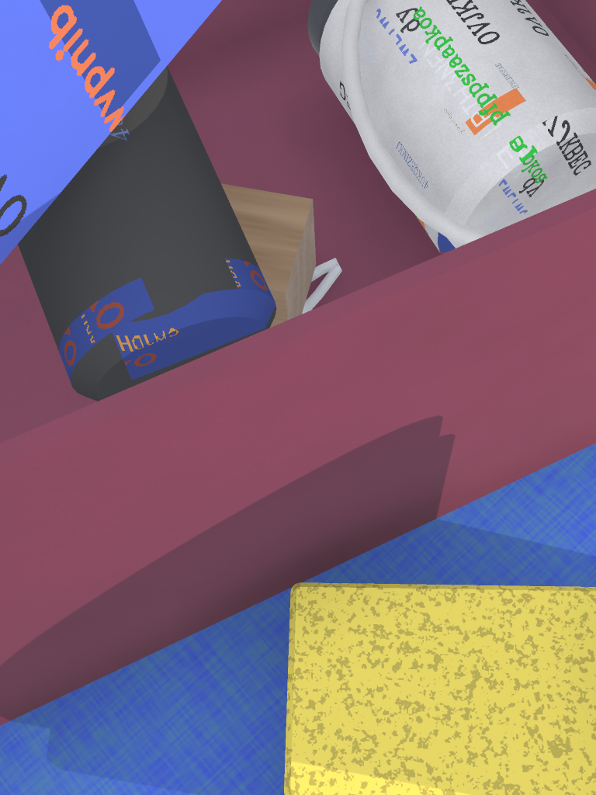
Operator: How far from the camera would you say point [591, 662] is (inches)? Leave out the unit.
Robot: 12.1
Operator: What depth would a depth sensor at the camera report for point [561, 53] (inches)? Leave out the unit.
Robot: 14.2
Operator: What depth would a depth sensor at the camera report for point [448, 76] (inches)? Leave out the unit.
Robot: 14.0
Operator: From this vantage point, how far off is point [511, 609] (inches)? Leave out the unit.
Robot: 12.4
